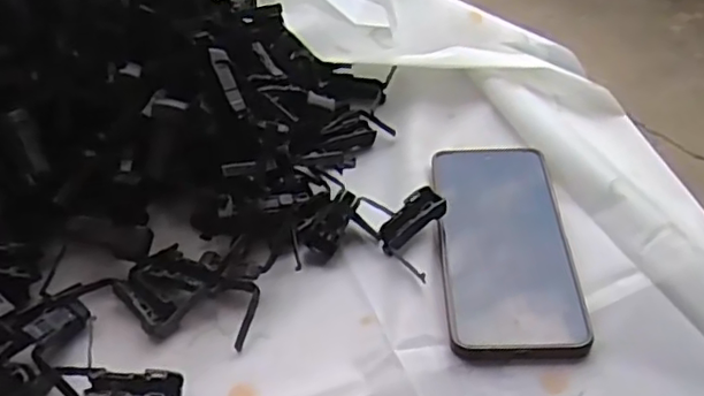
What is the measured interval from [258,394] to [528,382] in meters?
0.145

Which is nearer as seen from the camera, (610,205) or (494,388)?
(494,388)

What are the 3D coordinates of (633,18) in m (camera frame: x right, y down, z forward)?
(0.742, -0.472, 1.854)

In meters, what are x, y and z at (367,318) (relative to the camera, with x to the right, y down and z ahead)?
(0.009, 0.069, 0.404)

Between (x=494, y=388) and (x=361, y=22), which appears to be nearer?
(x=494, y=388)

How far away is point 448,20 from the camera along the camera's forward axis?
22.34 inches

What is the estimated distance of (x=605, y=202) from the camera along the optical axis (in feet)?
1.477

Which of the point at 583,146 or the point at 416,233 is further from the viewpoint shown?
the point at 583,146

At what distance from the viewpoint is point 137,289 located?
1.360ft

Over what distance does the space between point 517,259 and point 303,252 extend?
132 mm

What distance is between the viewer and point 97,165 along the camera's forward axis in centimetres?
42.9

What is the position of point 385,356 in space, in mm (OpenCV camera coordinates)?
(18, 85, 379)

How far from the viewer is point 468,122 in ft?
1.735

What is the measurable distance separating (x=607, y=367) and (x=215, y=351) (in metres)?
0.215

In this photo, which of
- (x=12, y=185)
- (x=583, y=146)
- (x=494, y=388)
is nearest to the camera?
(x=494, y=388)

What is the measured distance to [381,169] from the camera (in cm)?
50.1

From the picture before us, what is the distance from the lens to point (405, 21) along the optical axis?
56.0cm

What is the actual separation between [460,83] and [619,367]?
0.269 m

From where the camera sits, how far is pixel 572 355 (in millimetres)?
384

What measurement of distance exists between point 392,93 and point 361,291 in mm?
201

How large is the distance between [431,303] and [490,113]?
0.619 feet

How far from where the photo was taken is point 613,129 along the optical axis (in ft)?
1.803

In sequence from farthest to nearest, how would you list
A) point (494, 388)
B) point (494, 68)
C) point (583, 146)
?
point (494, 68) → point (583, 146) → point (494, 388)
